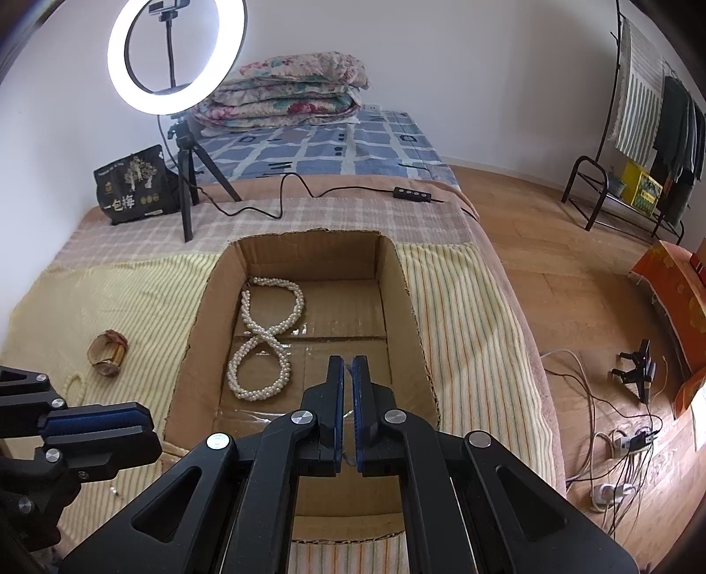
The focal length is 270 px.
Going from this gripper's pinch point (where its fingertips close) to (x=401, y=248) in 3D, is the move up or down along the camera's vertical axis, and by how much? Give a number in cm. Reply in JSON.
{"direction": "up", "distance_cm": 9.6}

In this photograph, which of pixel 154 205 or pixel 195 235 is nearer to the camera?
pixel 195 235

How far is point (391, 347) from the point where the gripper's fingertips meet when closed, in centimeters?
11.7

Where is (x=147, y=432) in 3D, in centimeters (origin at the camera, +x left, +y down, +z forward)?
(7.5, 5.2, 7.2)

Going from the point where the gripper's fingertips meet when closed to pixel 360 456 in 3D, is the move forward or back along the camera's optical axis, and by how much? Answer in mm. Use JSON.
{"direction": "back", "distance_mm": 62}

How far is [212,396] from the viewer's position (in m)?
0.200

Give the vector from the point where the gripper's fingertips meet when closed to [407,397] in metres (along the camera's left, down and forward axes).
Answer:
(-0.044, 0.041, 0.060)

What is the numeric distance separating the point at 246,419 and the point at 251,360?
0.191ft

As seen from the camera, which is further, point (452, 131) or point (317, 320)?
point (452, 131)

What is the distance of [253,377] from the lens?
0.226m

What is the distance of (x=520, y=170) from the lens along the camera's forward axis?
1.387m

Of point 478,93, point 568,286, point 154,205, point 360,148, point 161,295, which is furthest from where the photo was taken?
point 478,93

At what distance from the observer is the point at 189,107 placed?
278 millimetres

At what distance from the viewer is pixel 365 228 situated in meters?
0.389

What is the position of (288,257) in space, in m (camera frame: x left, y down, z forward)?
(0.064, -0.040, 0.288)

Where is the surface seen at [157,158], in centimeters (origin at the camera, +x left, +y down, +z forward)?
(36.2, -25.7, 37.6)

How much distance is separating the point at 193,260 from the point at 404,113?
1345mm

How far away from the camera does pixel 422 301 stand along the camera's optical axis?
288 mm

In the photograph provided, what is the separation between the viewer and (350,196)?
45.4 cm

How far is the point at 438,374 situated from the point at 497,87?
1662 millimetres

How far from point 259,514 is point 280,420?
0.115 ft

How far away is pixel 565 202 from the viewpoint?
126.5 cm

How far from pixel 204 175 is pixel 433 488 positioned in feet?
2.478

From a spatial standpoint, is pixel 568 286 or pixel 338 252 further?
pixel 568 286

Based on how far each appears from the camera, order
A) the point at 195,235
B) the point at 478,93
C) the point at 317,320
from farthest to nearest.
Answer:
the point at 478,93
the point at 195,235
the point at 317,320

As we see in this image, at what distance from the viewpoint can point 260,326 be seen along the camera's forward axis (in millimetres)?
244

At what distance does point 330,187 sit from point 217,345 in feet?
1.199
